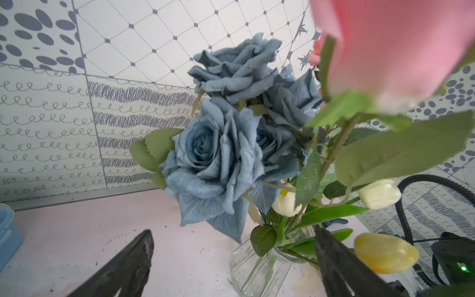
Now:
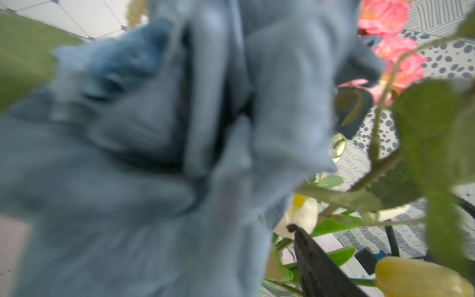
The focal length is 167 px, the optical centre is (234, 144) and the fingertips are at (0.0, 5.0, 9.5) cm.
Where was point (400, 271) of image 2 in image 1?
[367, 241]
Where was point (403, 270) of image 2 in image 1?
[369, 240]
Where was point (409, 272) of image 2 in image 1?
[372, 241]
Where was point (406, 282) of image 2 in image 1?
[370, 247]
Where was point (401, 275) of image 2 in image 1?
[367, 243]
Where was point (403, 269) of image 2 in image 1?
[369, 239]
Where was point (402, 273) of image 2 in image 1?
[368, 242]
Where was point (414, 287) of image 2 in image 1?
[373, 250]
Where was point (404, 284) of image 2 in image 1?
[368, 249]
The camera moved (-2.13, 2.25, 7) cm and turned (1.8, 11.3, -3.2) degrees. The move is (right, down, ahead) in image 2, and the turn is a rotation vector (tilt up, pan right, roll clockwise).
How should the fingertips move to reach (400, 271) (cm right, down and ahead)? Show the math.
In image 1: (367, 241)
Lens distortion: small
With the camera's turn undone = (367, 241) rotated by (-1.8, -11.3, 3.2) degrees = (317, 242)
Disparity in x = 317 - 400 = -83 px
Pixels from centre = 317 - 234 = 83 px
Depth = (focal length * move right - pixels from centre * move ahead) / disparity = (167 * (-2.13) - 83 * 7) / (-83) = (-355.71 - 581) / (-83) = -936.71 / (-83) = 11.3 cm
Right of the camera ~ 11.4 cm
Down from the camera ~ 8.1 cm
From the fingertips = (right, down, depth) - fingertips = (11.4, 8.1, 11.3) - (0.0, 5.0, 9.5) = (11.4, 3.1, 1.8) cm
Would closing now pinch that exact spot? no
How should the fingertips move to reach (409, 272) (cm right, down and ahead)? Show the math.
In image 1: (372, 241)
Lens distortion: small
With the camera's turn undone = (372, 241) rotated by (-1.8, -11.3, 3.2) degrees = (321, 241)
Disparity in x = 321 - 409 = -88 px
Pixels from centre = 321 - 234 = 87 px
Depth = (focal length * move right - pixels from centre * move ahead) / disparity = (167 * (-2.13) - 87 * 7) / (-88) = (-355.71 - 609) / (-88) = -964.71 / (-88) = 11.0 cm
Right of the camera ~ 11.6 cm
Down from the camera ~ 7.9 cm
From the fingertips = (right, down, depth) - fingertips = (11.6, 7.9, 11.0) - (0.0, 5.0, 9.5) = (11.6, 2.9, 1.5) cm
Would closing now pinch that exact spot? no
